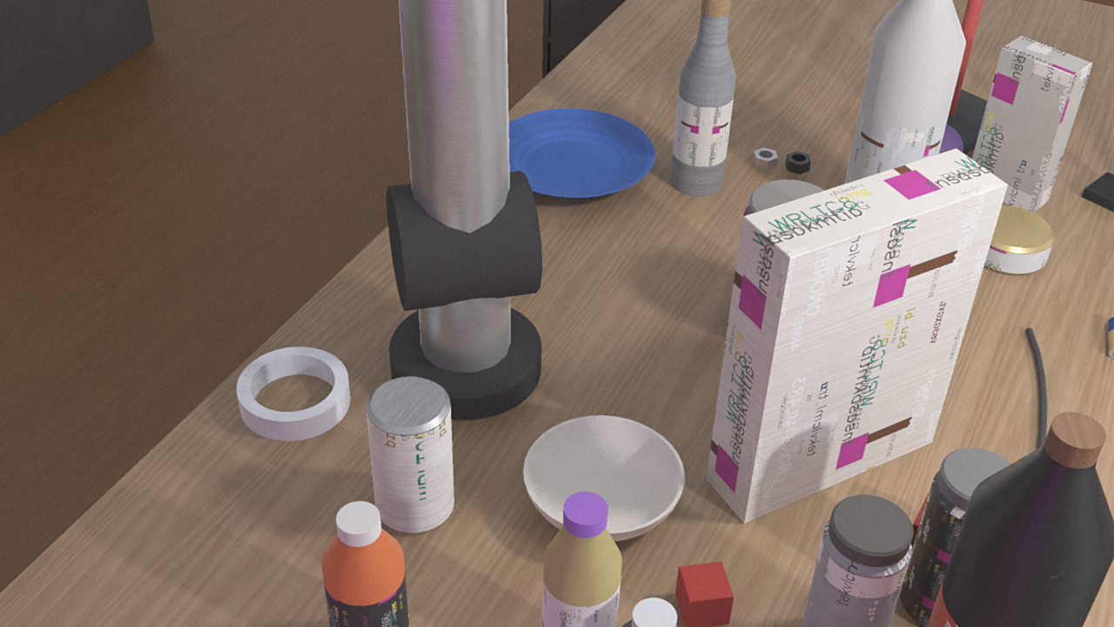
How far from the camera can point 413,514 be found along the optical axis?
1054 millimetres

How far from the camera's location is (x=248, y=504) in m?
1.094

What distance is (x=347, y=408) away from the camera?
3.886 ft

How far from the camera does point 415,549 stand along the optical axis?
1.061 m

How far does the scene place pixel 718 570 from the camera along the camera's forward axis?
3.304 feet

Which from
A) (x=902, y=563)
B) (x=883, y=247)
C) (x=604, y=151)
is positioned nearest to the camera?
(x=902, y=563)

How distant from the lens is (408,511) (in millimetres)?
1052

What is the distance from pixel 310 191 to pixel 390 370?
1.499m

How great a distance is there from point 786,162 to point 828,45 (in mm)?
315

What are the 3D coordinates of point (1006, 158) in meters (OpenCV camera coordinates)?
(0.499, -0.172, 1.442)

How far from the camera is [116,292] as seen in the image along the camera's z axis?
2387mm

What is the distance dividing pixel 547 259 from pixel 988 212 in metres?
0.502

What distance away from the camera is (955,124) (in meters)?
1.572

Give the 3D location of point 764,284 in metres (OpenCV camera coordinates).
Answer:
(0.152, -0.021, 0.952)

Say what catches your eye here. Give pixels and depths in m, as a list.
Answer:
- box (1030, 118): 1.399 m
- nut (765, 158): 1.504 m

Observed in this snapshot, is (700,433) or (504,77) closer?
(504,77)

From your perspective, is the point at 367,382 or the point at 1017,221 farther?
the point at 1017,221

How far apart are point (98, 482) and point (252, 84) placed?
123.8 cm
